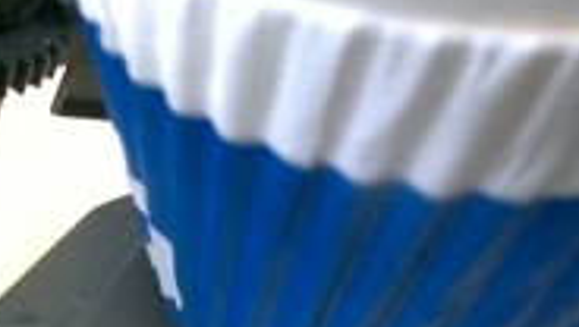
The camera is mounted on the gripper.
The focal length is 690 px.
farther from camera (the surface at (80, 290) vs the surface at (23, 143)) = surface at (23, 143)
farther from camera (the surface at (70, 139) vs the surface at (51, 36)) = surface at (70, 139)
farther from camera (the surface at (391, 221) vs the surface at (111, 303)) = surface at (111, 303)
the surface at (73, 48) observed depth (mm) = 117
